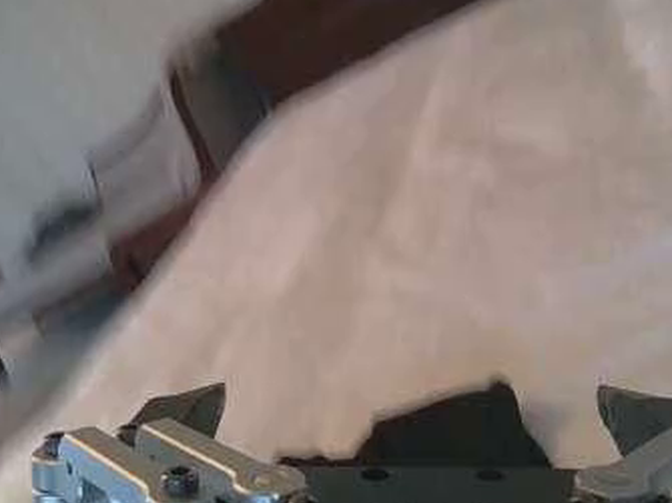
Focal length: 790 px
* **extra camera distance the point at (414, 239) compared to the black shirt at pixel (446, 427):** 26.1 centimetres
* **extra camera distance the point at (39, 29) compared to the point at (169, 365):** 286.7 centimetres
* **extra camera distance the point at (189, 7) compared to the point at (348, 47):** 50.5 centimetres
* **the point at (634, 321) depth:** 44.5 centimetres
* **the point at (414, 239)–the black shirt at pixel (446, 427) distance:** 28.3 centimetres
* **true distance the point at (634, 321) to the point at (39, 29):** 371.1 centimetres
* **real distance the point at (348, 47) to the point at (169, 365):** 237.4 centimetres
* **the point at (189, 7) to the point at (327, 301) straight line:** 307.9 centimetres
